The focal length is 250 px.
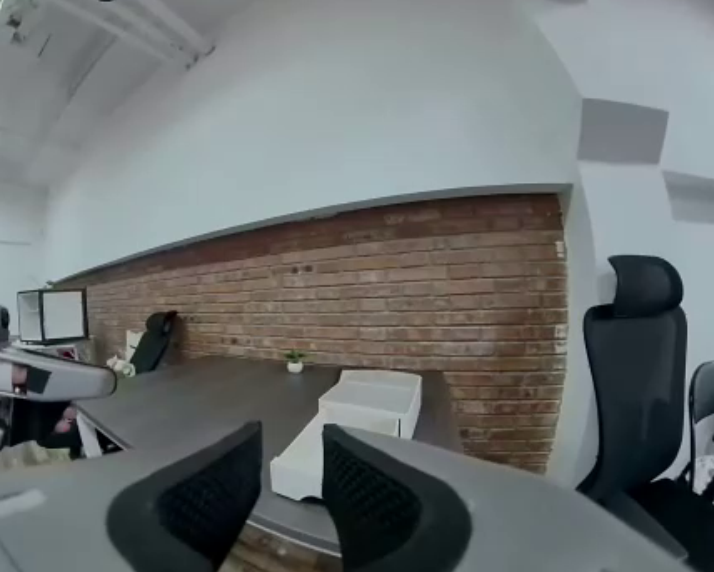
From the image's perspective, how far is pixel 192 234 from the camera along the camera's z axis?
1.12 meters

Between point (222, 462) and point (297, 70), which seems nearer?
point (222, 462)

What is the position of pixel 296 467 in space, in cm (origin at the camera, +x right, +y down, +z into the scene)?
(-7.4, 25.7, 29.9)

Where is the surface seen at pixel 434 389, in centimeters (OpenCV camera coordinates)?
(26.3, 33.0, 79.9)

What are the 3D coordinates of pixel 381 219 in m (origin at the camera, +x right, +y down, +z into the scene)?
(0.103, -0.272, 1.047)

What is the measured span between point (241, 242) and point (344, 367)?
2.652 feet

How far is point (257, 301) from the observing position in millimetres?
1170

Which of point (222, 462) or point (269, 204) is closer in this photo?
point (222, 462)

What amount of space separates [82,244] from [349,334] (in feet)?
8.77

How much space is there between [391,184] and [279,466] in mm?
901

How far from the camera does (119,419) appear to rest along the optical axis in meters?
0.43

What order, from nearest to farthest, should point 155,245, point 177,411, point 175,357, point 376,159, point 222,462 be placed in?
point 222,462
point 177,411
point 376,159
point 155,245
point 175,357

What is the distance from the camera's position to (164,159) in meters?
1.21

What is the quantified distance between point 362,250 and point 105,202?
216.1 centimetres

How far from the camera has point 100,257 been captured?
1398 mm

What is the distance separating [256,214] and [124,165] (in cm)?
149.4

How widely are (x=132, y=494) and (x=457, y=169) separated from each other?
1.03 metres

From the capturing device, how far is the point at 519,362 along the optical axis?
910mm

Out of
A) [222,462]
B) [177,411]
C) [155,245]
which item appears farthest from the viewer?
[155,245]

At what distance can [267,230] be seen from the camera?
116.3 cm

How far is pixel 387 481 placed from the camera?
0.214 ft

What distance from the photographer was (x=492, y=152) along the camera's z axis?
82.8 cm

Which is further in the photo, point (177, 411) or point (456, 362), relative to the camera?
point (456, 362)
